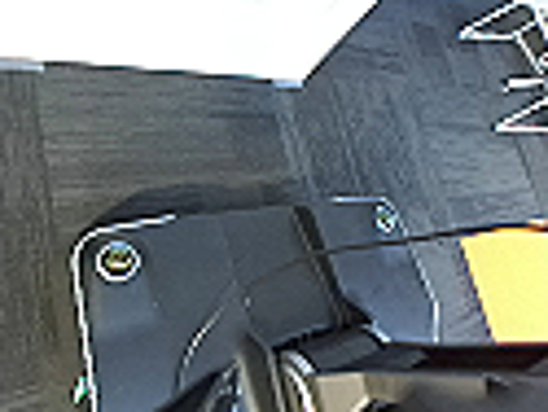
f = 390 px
> From the camera, how far is the spot at pixel column 313, row 300? No need to be exact.
70 centimeters
> How far does the camera sit from the wardrobe at column 173, row 32? No need to be exact.
90 centimeters
> What distance separates the spot at pixel column 330, row 41 from the camera? No need to be exact.
107 centimeters
